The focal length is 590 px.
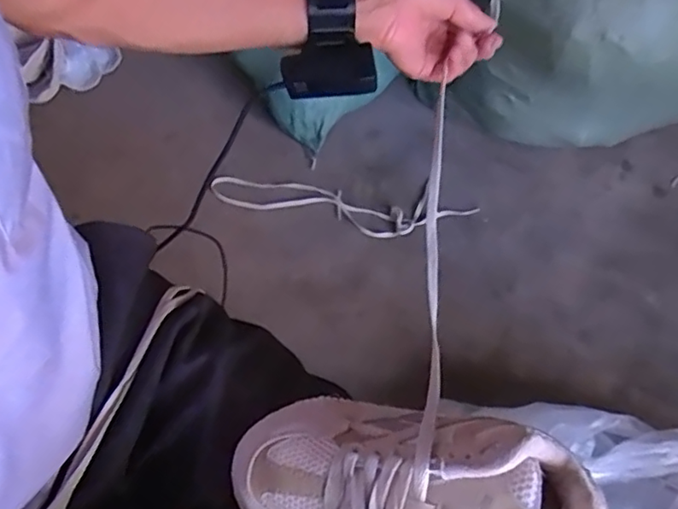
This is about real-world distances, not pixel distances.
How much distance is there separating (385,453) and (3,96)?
0.853ft

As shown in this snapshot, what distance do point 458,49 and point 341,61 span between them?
0.115 metres

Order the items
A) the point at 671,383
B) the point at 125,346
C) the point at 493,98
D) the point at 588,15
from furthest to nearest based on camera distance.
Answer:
the point at 493,98 → the point at 671,383 → the point at 588,15 → the point at 125,346

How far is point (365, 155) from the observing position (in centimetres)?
116.1

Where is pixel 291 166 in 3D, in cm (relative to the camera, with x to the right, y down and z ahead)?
(-9.0, -16.7, 112.4)

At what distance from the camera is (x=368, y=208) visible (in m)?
1.065

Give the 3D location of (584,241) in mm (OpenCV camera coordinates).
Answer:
(429, -23, 1037)

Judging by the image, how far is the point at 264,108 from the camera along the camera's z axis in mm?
1155

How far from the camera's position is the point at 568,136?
1033 mm

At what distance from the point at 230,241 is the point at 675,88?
730mm

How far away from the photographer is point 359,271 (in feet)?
3.232

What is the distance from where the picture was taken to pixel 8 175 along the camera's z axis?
0.261 m

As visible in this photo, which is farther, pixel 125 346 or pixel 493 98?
pixel 493 98

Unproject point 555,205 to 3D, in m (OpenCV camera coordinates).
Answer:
(0.390, -0.089, 1.069)

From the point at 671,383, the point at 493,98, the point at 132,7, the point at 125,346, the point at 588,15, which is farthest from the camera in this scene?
the point at 493,98

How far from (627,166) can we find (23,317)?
43.43 inches

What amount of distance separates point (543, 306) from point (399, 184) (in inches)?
13.35

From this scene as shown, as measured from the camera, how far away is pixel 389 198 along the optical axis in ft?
3.615

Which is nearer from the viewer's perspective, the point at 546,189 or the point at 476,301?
the point at 476,301

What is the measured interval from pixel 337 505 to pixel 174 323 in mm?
183

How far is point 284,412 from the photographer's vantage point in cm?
38.2

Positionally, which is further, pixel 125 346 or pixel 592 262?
pixel 592 262

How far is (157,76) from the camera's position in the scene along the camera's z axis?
1194mm
